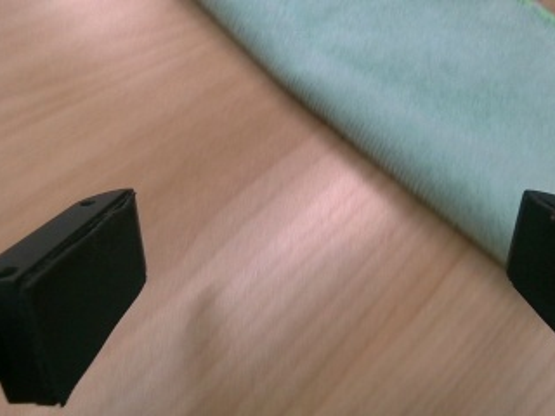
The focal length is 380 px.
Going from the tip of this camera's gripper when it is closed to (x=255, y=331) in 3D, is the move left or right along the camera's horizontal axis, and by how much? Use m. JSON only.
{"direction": "left", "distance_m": 0.024}

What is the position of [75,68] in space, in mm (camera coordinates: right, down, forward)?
(-92, -64, 178)

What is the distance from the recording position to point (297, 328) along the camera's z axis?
0.125 metres

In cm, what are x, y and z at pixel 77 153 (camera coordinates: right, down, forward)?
(-8.1, -2.2, 15.8)

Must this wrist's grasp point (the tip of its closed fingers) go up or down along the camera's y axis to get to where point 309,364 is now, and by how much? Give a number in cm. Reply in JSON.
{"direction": "down", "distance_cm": 4.8}

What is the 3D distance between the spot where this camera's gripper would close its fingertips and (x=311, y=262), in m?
0.030

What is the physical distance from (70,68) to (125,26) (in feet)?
0.111

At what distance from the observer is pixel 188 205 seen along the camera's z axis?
146 millimetres

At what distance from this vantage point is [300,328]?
0.125m

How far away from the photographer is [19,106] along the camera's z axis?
16.9 cm

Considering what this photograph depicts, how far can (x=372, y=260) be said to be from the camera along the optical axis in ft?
0.439

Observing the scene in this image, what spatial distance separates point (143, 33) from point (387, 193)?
0.140 meters

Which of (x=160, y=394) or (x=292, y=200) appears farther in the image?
(x=292, y=200)

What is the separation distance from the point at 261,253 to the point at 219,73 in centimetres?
8.9

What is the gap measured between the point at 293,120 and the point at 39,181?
0.104 meters

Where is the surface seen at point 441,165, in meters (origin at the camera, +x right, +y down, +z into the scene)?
(0.066, -0.017, 0.147)

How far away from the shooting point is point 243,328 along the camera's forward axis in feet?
0.413

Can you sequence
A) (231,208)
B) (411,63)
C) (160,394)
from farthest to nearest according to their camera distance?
1. (411,63)
2. (231,208)
3. (160,394)

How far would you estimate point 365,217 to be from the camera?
0.463ft

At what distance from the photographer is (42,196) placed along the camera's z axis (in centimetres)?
15.0

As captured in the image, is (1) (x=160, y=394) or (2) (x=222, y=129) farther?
(2) (x=222, y=129)

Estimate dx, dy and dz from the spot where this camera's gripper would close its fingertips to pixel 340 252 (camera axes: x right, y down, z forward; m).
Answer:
(0.006, 0.014, 0.025)

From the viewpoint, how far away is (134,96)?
170mm

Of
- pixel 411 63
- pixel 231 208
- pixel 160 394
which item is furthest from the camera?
pixel 411 63

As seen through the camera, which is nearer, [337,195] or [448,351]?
[448,351]

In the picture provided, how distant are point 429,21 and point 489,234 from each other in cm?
11.6

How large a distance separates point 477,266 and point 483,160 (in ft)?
0.151
